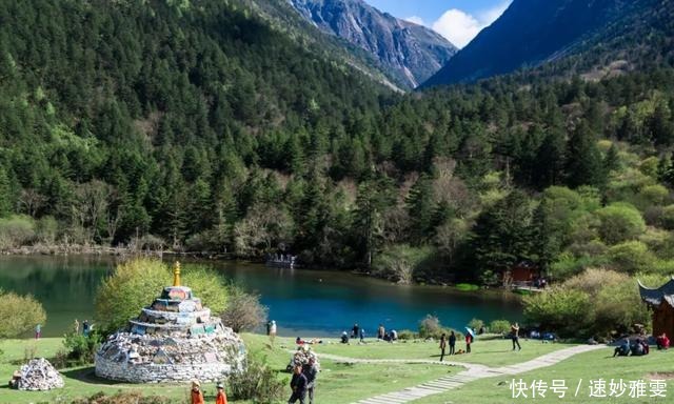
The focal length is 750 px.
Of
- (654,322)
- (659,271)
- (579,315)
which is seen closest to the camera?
(654,322)

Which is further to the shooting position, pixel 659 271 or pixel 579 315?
pixel 659 271

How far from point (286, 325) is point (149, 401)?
38.2m

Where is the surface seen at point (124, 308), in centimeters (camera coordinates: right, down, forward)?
(-1171, 590, 4153)

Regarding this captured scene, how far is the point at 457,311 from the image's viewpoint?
7144 centimetres

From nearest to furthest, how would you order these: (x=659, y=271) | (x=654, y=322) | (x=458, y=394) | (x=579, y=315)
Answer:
(x=458, y=394) → (x=654, y=322) → (x=579, y=315) → (x=659, y=271)

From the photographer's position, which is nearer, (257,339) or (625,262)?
(257,339)

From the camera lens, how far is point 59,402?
24641 mm

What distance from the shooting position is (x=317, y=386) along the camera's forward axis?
28734 mm

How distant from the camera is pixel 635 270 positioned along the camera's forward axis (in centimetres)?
7406

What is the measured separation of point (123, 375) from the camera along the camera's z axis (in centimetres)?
2984

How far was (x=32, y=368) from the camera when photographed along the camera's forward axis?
27.6 metres

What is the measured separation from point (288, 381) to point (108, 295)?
18.4m

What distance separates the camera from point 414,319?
223 feet

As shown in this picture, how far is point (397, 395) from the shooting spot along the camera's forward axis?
26.0 meters

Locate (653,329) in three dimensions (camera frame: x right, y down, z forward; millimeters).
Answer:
(17370, 7023, 41312)

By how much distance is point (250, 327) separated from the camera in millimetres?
52469

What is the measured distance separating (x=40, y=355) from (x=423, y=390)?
2046 centimetres

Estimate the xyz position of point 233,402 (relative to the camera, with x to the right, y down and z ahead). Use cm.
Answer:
(-353, 683, 2562)

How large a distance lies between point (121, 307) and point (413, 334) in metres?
22.2

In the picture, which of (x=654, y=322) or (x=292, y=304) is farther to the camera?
(x=292, y=304)

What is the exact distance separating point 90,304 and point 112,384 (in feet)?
138

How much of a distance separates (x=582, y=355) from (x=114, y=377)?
22.1 metres
